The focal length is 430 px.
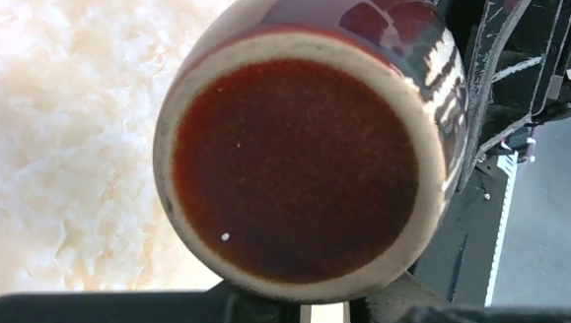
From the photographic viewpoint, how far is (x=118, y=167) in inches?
14.14

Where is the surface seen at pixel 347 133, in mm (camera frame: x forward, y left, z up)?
(60, -9, 4)

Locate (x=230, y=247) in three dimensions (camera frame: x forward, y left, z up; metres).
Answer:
(0.068, 0.009, -0.014)

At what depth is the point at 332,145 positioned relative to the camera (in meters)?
0.061

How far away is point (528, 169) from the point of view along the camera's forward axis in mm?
604

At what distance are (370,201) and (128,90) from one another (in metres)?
0.354

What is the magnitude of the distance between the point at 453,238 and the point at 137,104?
382mm

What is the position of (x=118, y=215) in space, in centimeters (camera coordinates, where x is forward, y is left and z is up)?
(35.1, 13.1, -4.3)

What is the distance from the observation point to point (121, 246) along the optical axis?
1.136 feet

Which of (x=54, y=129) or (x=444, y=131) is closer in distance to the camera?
(x=444, y=131)

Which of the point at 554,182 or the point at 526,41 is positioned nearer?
the point at 526,41

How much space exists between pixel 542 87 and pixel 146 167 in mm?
305

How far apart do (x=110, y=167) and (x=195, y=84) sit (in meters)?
0.320

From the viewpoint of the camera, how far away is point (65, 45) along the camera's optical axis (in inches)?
14.31

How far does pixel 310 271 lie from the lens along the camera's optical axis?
0.224 ft

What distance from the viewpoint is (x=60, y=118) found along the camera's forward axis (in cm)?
34.9

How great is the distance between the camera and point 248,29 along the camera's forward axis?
0.062m

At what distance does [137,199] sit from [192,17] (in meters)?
0.184

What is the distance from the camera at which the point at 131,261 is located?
1.137 ft

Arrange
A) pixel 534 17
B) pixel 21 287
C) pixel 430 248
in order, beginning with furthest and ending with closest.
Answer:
pixel 430 248, pixel 21 287, pixel 534 17

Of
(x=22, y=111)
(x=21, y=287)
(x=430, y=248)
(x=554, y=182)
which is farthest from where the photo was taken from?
(x=554, y=182)

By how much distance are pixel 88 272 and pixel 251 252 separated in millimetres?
308

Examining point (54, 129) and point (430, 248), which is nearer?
point (54, 129)
